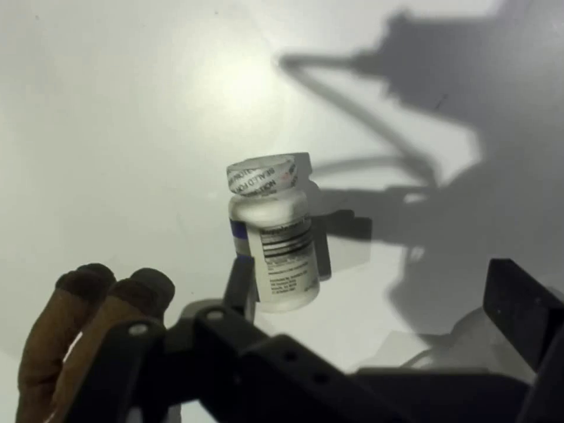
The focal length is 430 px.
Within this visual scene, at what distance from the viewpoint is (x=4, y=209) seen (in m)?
0.305

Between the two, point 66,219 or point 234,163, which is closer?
point 234,163

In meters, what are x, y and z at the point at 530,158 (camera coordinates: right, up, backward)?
(0.143, 0.030, -0.245)

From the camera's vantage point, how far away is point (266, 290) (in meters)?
0.240

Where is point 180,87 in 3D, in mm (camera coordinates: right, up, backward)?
(-61, 75, -262)

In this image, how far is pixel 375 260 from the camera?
0.276m

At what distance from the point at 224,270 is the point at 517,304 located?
19.5 cm

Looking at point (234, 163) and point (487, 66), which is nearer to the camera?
point (487, 66)

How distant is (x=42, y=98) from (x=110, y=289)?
0.129 meters

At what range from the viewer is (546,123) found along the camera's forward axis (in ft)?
0.780

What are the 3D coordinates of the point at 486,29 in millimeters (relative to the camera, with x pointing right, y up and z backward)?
(109, 97, -229)

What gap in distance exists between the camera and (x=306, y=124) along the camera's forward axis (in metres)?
0.257

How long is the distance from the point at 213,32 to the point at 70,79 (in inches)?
3.78

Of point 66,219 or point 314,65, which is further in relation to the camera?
point 66,219

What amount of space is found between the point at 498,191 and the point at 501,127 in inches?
1.48

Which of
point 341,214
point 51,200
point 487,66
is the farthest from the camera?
point 51,200

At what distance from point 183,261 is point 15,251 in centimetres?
12.5

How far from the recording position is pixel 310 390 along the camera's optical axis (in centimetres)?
8.1

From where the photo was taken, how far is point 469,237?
0.862 ft

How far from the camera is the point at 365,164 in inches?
10.20

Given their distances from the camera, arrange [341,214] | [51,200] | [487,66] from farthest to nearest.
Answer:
[51,200] > [341,214] > [487,66]

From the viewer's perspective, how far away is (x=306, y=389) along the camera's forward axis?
3.21 inches

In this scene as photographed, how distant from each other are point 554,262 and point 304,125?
0.571 ft
